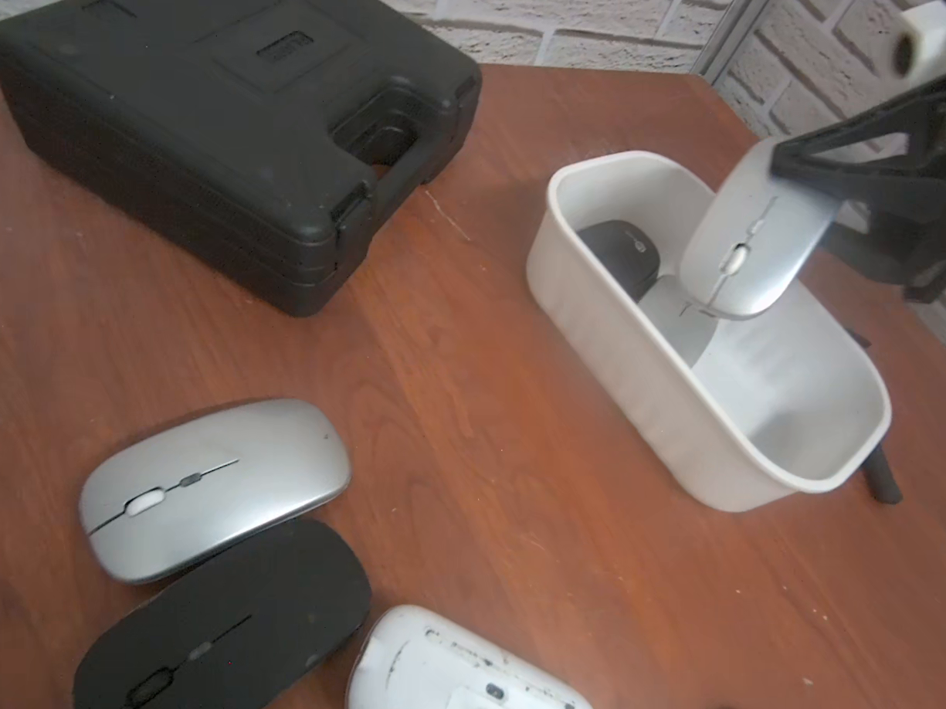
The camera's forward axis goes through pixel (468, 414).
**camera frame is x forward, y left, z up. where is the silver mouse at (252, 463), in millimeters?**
(230, 92, -13)

